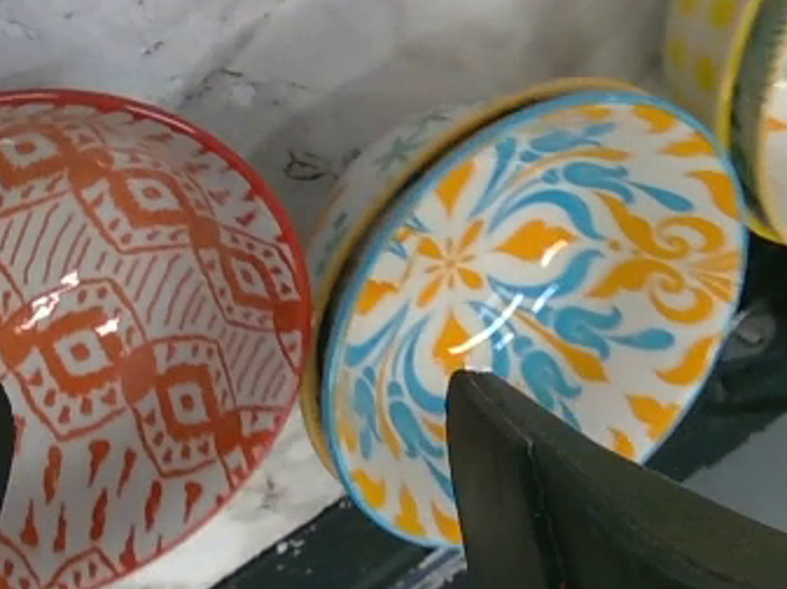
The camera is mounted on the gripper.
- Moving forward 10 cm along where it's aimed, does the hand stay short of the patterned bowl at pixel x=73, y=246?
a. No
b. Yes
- a
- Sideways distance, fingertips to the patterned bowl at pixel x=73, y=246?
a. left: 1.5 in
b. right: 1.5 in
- a
